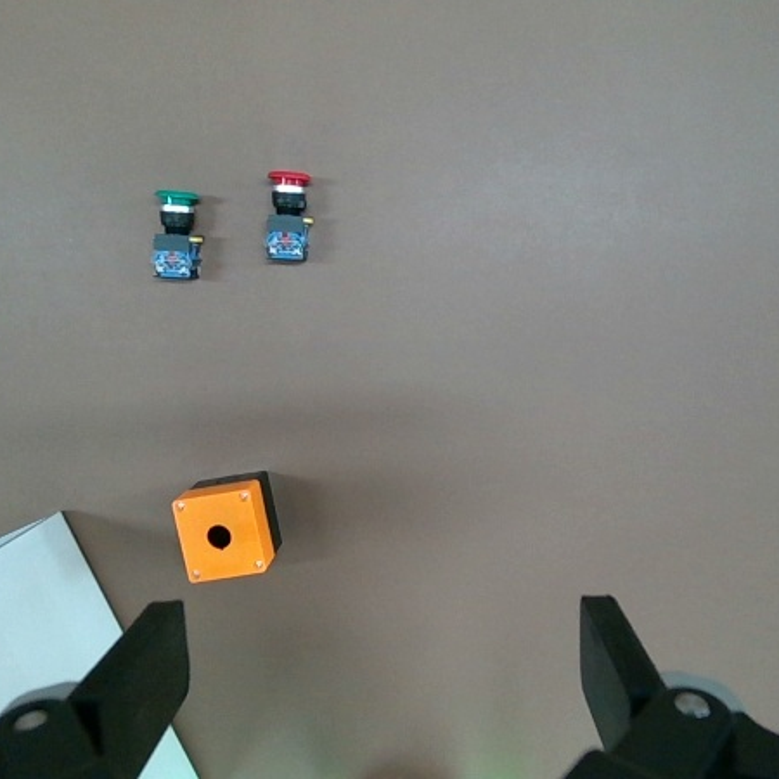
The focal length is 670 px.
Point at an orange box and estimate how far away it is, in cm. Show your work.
Position in the image: (225, 518)
Edge pixels: (178, 537), (275, 518)
Size in the image = √((275 − 178)² + (537 − 518)²) = 99 px
Actual size ≈ 8.6 cm
Depth = focal length × actual size / size in the image = 670 × 8.6 / 99 = 58.2 cm
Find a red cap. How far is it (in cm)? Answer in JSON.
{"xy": [283, 177], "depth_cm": 58.8}
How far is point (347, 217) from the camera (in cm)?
62.0
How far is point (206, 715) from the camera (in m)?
0.69
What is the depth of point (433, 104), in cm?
60.5
